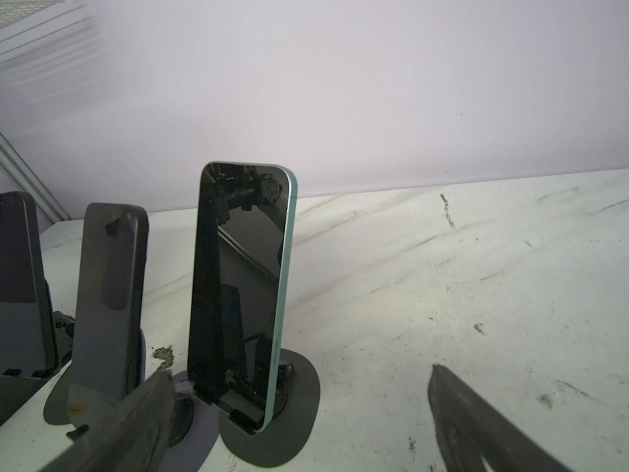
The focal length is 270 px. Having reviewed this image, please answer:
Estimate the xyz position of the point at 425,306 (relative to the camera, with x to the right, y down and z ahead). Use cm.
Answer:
(10.4, 6.2, 26.2)

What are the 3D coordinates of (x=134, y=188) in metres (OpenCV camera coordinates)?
(-0.389, -0.097, 0.546)

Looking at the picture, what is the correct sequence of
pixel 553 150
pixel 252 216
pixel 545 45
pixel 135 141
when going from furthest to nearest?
pixel 135 141, pixel 553 150, pixel 545 45, pixel 252 216

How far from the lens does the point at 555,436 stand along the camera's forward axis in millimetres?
180

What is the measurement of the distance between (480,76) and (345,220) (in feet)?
0.771

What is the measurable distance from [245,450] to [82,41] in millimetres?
569

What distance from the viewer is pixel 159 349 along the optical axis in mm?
279

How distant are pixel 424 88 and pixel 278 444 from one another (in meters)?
0.403

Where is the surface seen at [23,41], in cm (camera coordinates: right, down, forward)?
(-48.2, -30.1, 40.2)

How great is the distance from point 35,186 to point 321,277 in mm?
734

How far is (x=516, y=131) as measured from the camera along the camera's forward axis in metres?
0.377

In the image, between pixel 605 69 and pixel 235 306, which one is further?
pixel 605 69

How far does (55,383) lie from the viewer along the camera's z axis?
271 millimetres

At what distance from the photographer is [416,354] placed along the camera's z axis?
231mm

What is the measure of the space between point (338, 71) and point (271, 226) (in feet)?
0.998

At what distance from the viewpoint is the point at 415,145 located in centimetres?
40.6

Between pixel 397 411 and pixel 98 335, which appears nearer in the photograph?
pixel 98 335

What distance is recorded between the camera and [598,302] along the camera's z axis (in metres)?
0.238

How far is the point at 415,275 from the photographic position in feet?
0.955

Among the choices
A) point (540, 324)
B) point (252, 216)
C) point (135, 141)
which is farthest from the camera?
point (135, 141)

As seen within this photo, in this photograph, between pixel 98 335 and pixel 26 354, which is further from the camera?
pixel 26 354

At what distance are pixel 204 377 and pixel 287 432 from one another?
7.9cm

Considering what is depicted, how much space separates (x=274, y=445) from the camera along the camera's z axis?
0.199 meters
